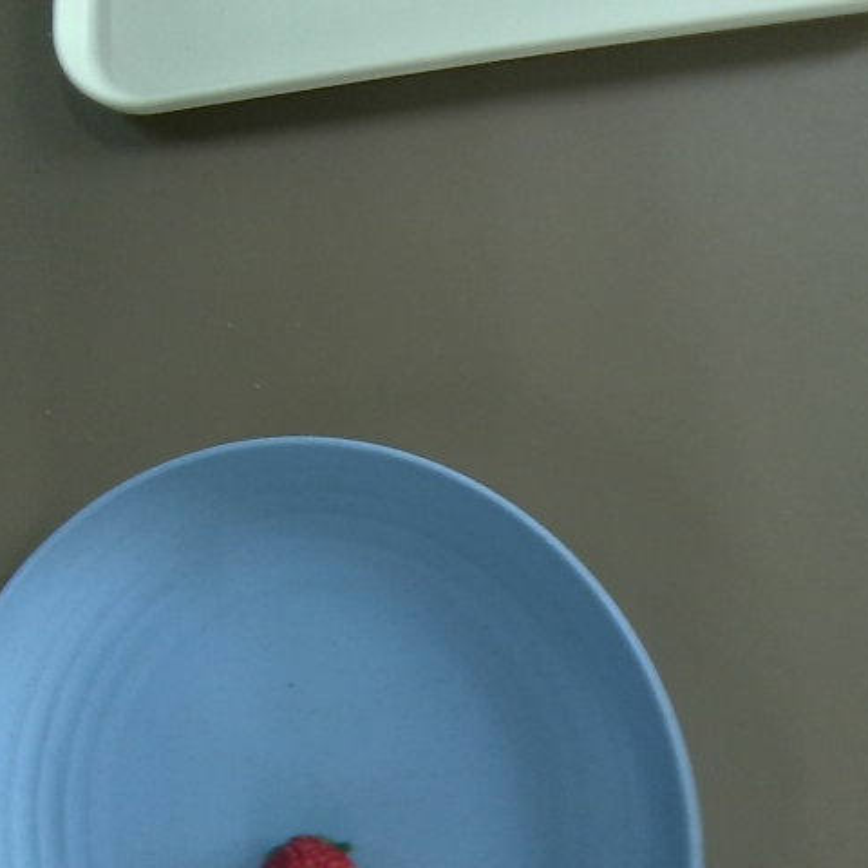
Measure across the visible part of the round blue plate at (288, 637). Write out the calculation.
Physical size: about 12.0 cm
Edges: (311, 438), (311, 832)
Apparent size = 832 - 438 = 394 px
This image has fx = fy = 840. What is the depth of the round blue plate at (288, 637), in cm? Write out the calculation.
Distance from the camera = focal length * physical size / apparent size = 840 * 12.0 / 394 = 25.6 cm
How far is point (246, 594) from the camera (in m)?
0.26
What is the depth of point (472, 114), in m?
0.27
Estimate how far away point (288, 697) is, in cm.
25.6
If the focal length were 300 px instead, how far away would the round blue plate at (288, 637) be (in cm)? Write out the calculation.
Distance from the camera = focal length * physical size / apparent size = 300 * 12.0 / 394 = 9.1 cm
